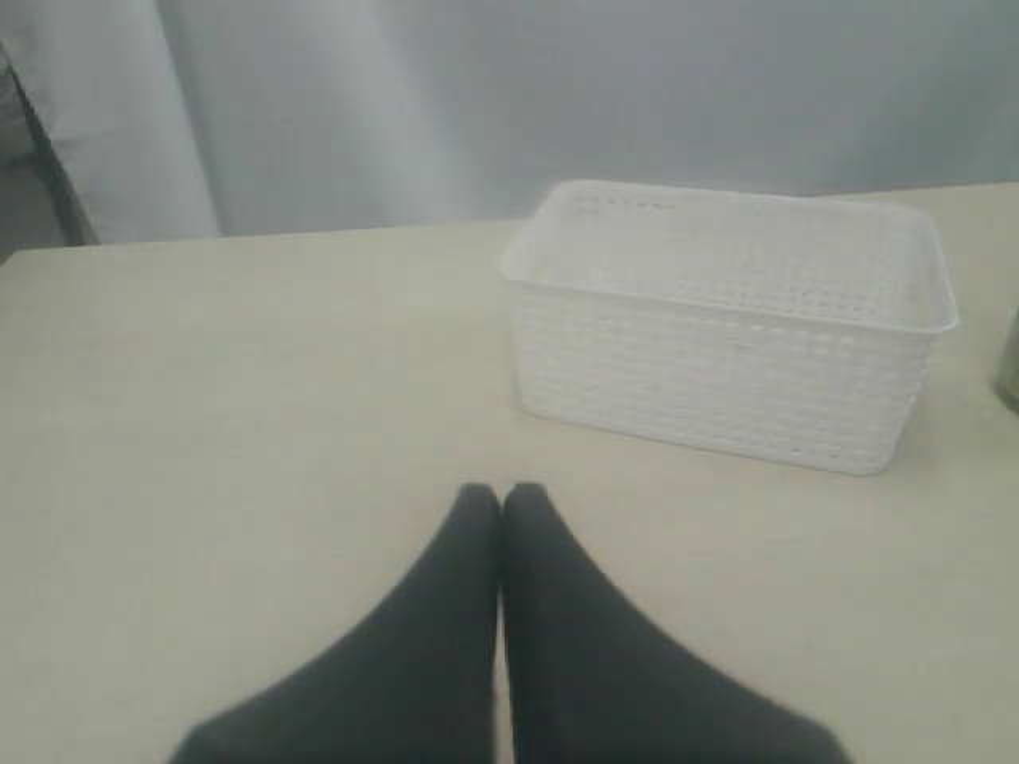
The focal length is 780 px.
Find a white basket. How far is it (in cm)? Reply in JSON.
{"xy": [733, 319], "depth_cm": 35.3}
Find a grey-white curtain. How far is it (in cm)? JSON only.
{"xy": [480, 96], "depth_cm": 68.0}
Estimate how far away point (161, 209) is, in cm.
70.5
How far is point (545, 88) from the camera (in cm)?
68.4
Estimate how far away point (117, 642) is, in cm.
32.1
